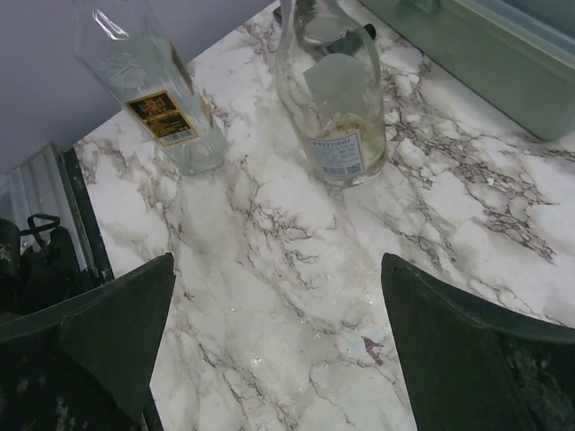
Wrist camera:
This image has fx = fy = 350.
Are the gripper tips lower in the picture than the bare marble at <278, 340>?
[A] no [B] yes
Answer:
A
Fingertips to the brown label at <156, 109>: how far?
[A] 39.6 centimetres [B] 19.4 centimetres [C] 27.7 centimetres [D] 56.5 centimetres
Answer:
C
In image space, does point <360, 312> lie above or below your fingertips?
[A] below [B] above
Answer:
A
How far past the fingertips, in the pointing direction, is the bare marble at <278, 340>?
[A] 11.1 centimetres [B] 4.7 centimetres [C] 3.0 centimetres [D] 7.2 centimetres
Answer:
B
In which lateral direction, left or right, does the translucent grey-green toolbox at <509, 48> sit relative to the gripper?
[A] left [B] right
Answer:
B
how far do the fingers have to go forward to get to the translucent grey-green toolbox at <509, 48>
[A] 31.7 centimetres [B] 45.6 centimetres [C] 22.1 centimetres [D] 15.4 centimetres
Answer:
C
